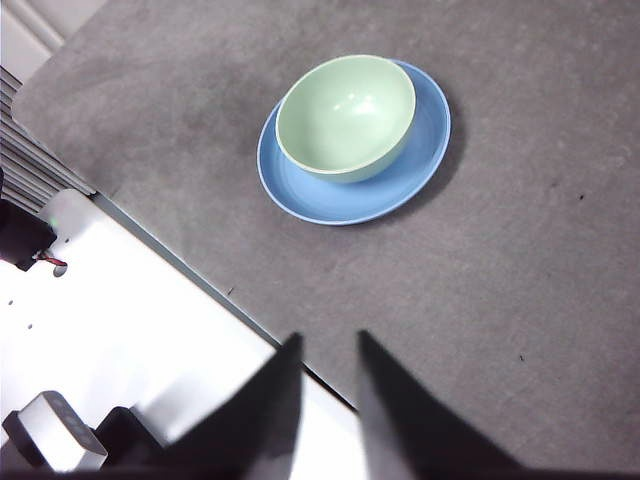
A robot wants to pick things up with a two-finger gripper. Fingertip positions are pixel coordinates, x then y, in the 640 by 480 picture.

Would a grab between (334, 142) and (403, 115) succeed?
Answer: No

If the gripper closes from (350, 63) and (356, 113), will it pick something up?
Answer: Yes

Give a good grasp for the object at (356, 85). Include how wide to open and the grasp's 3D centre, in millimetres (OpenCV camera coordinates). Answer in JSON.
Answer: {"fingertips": [[347, 148], [434, 129]], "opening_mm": 85, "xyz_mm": [61, -97, 444]}

